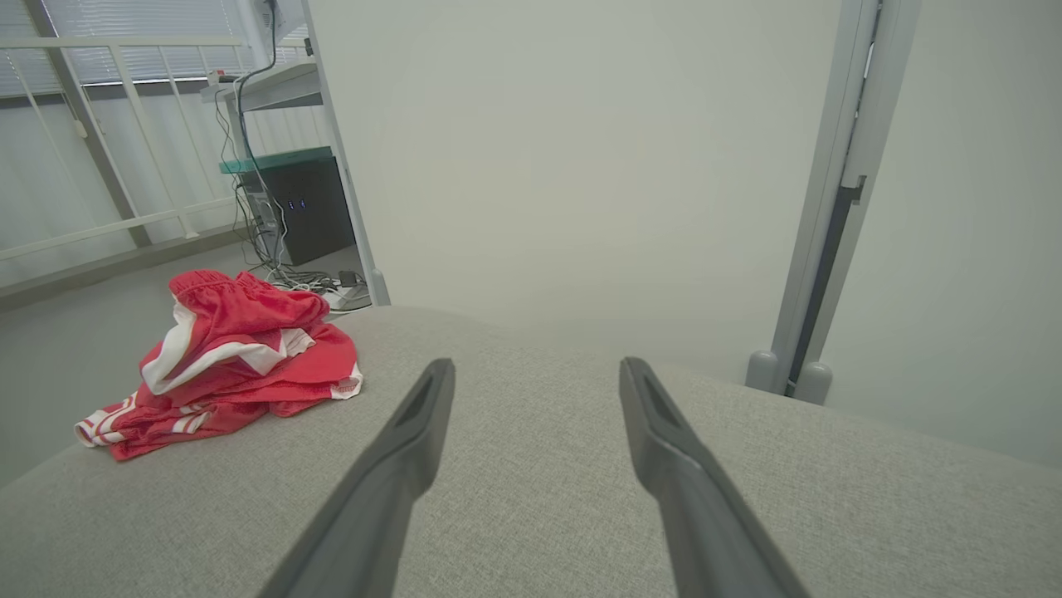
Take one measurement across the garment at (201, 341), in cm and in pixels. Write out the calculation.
Actual span ≈ 13.9 cm
Endpoints: (183, 274), (227, 433)
Span in pixels = √((227 − 183)² + (433 − 274)²) = 165 px
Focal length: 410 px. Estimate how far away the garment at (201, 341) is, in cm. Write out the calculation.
Distance = focal length × actual span ÷ span in pixels = 410 × 13.9 ÷ 165 = 34.5 cm
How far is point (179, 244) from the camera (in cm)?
223.6
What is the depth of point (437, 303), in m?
1.066
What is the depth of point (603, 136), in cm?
64.0
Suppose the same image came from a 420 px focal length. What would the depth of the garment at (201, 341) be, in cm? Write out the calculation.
Distance = focal length × actual span ÷ span in pixels = 420 × 13.9 ÷ 165 = 35.4 cm
